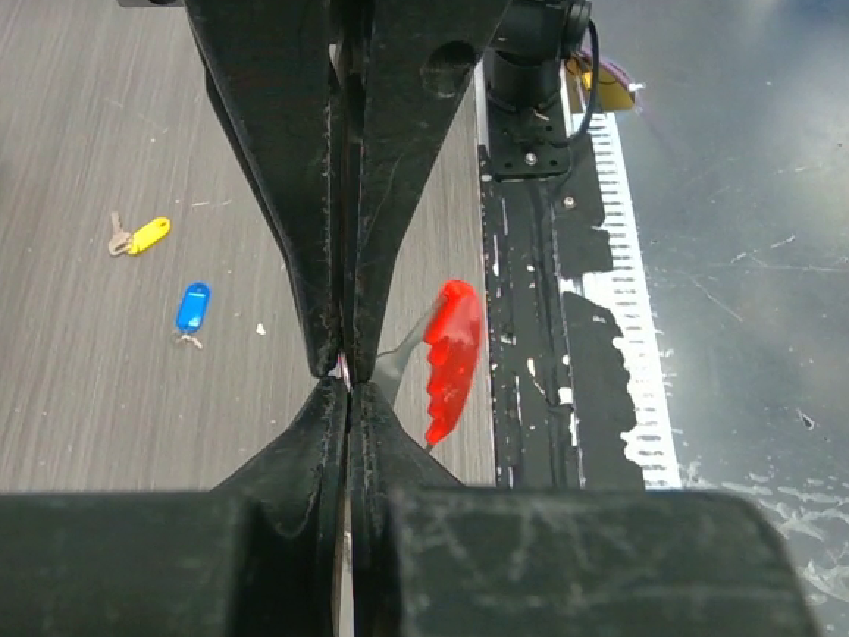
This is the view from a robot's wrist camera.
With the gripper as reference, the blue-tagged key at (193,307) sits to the left.
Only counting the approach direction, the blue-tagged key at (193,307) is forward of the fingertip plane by 28.1 centimetres.
